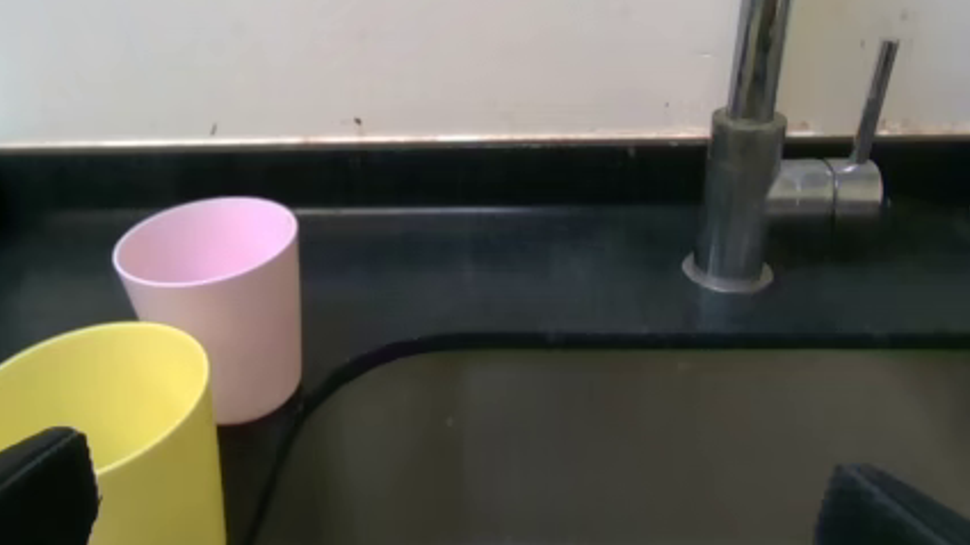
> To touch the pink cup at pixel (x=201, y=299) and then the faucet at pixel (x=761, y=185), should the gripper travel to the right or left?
right
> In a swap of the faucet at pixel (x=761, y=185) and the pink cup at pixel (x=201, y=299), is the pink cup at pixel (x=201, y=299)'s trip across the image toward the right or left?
right
